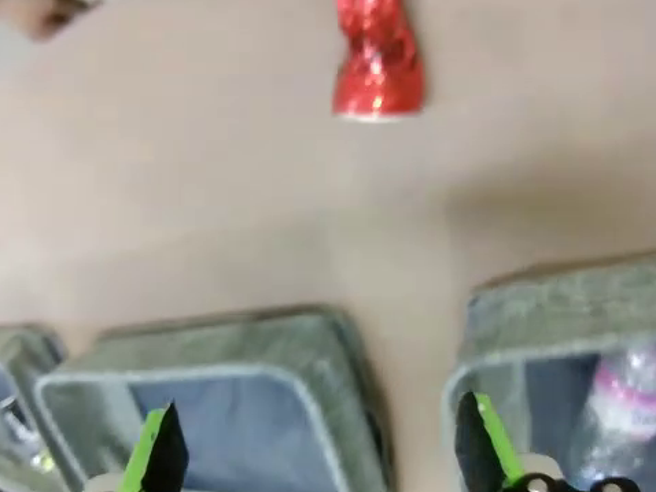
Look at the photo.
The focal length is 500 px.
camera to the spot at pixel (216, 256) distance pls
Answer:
0.385m
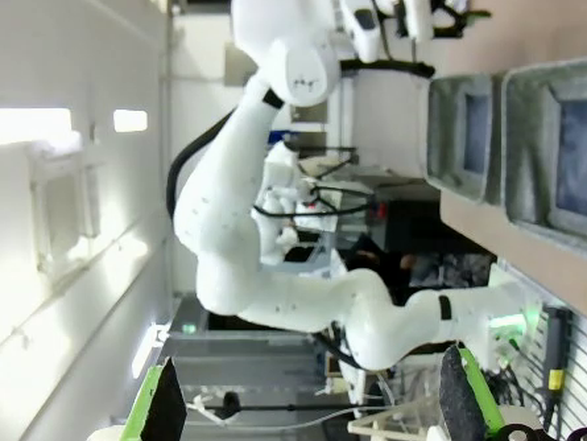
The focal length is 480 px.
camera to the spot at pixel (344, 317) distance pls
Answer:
0.964m
